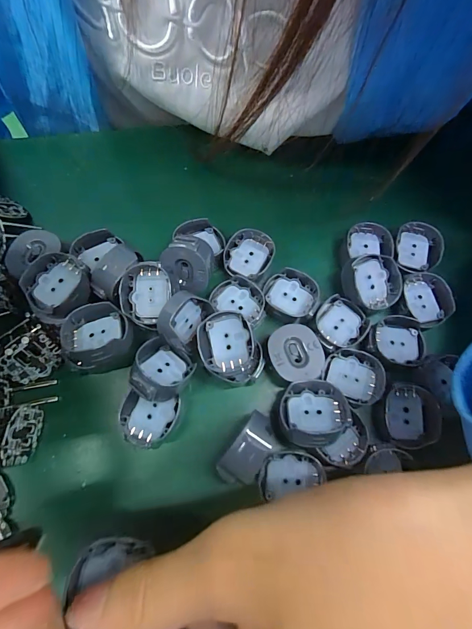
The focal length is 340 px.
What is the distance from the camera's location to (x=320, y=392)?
0.151 metres

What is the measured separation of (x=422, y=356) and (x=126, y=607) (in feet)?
0.499

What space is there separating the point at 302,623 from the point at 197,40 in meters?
0.214

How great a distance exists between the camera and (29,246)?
0.171 metres

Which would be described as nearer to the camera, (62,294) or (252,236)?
(62,294)

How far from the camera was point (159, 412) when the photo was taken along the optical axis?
0.501 feet

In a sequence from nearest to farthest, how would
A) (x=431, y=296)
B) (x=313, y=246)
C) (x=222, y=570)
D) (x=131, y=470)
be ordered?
(x=222, y=570) → (x=131, y=470) → (x=431, y=296) → (x=313, y=246)

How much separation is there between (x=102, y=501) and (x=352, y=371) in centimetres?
12.7

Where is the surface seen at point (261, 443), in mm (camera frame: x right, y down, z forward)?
(10, 50, 132)

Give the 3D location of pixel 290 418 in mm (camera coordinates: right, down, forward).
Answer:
(23, 44, 144)

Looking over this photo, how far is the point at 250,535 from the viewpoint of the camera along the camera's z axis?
76mm

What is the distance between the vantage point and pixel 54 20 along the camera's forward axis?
153 mm

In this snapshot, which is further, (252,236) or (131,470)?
(252,236)

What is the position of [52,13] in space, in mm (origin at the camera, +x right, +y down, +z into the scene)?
(-82, -134, 151)

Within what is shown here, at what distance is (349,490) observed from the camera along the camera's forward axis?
7.8cm

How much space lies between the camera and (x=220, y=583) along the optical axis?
0.075 m

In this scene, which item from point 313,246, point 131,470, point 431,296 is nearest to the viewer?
point 131,470

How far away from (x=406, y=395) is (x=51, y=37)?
0.239 m

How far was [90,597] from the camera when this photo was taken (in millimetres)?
97

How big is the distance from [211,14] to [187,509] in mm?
218

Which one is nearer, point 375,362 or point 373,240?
point 375,362

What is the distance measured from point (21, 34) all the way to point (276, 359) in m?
0.203

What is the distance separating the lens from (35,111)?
21.8 centimetres
